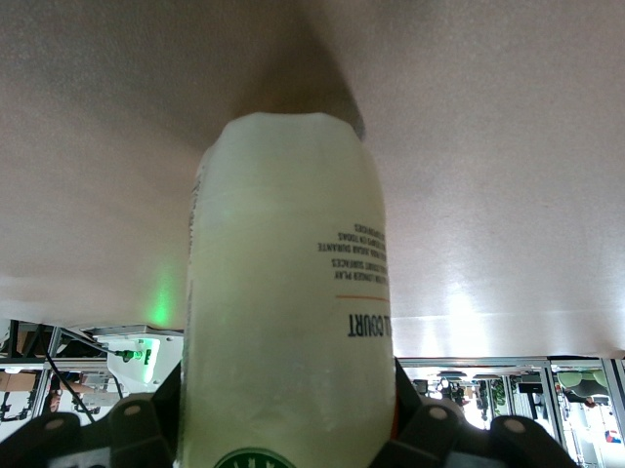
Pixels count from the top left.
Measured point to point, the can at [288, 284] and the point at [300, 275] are four millimetres apart.
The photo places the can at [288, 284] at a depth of one hundred four millimetres.
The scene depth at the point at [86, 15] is one hundred eight millimetres.
